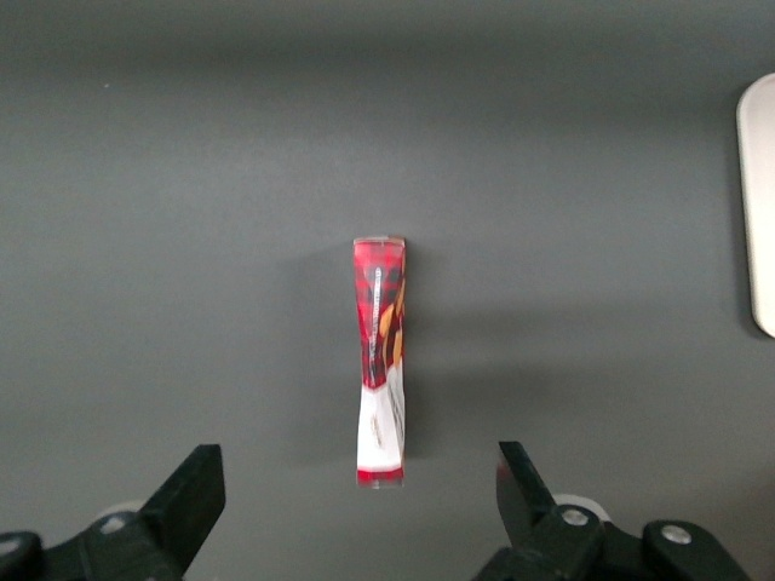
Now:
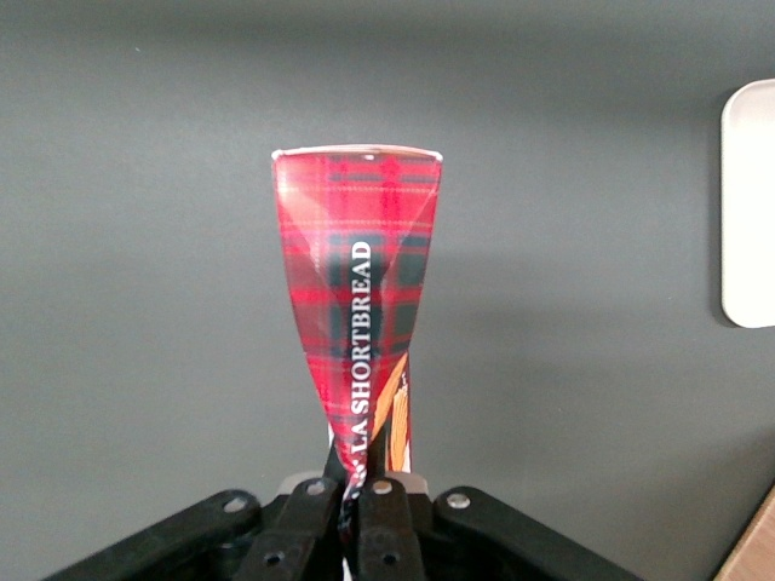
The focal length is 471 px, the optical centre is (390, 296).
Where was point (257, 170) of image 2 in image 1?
[240, 203]
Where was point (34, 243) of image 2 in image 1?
[6, 297]
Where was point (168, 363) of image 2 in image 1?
[157, 416]
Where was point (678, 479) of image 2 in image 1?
[721, 510]
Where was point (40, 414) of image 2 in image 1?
[21, 480]
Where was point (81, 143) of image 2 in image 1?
[52, 187]
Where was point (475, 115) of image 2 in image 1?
[470, 130]
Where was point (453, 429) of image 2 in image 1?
[469, 468]
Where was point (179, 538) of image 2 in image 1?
on the gripper
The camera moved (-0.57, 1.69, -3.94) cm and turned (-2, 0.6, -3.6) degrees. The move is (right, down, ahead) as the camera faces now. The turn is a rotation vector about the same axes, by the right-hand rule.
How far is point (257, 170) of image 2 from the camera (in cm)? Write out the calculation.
In image 1: (240, 203)
Lens distortion: small
With the camera's turn undone = (240, 203) rotated by (2, -0.6, 3.6) degrees = (240, 176)
Disparity in x = 240 − 257 = -17 px
Pixels from centre = 240 − 390 = -150 px
Depth = (focal length × move right − pixels from centre × move ahead) ÷ disparity = (471 × (-0.57) − (-150) × (-3.94)) ÷ (-17) = (-268.47 − 591) ÷ (-17) = -859.47 ÷ (-17) = 50.6 cm
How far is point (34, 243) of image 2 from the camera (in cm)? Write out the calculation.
In image 1: (6, 297)
Lens distortion: small
With the camera's turn undone = (6, 297) rotated by (2, -0.6, 3.6) degrees = (-2, 256)
Disparity in x = -2 − 34 = -36 px
Pixels from centre = -2 − 390 = -392 px
Depth = (focal length × move right − pixels from centre × move ahead) ÷ disparity = (471 × (-0.57) − (-392) × (-3.94)) ÷ (-36) = (-268.47 − 1544.48) ÷ (-36) = -1812.95 ÷ (-36) = 50.4 cm
